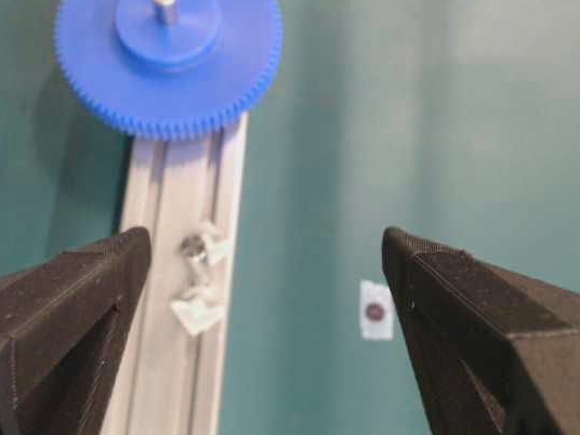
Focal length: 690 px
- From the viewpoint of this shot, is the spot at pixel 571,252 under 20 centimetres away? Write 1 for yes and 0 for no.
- 0
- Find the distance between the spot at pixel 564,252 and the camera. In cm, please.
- about 38.6 centimetres
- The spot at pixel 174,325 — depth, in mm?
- about 344 millimetres
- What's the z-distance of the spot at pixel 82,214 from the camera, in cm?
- about 38.1 centimetres
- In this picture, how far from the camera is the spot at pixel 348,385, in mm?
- about 355 millimetres
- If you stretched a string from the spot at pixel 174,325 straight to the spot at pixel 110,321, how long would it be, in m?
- about 0.207 metres
